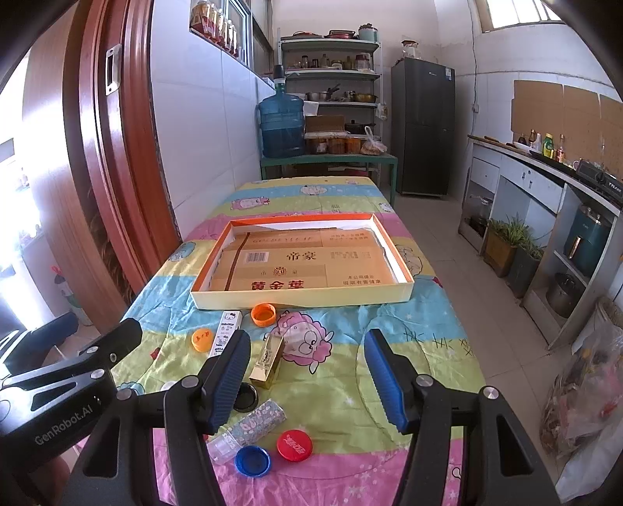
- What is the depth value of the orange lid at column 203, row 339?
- 10.0 inches.
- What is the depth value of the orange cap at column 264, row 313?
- 11.7 inches.
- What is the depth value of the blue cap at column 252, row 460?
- 6.0 inches.
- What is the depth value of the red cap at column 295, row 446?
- 6.2 inches.
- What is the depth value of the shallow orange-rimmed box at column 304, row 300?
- 11.7 inches.
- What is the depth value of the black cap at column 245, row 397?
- 7.9 inches.
